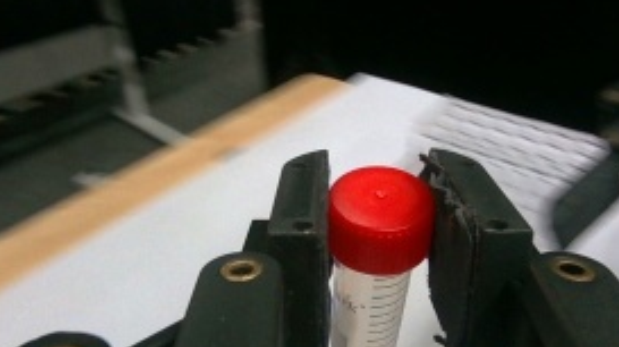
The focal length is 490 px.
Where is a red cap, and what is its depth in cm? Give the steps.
Location: (379, 198)
Opposite edges: (382, 166), (382, 273)
Span in pixels = 273 - 166 = 107 px
Actual span ≈ 2.2 cm
Depth = focal length * actual span / span in pixels = 490 * 2.2 / 107 = 10.1 cm
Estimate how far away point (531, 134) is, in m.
0.438
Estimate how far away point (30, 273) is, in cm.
43.4
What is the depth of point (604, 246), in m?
0.415
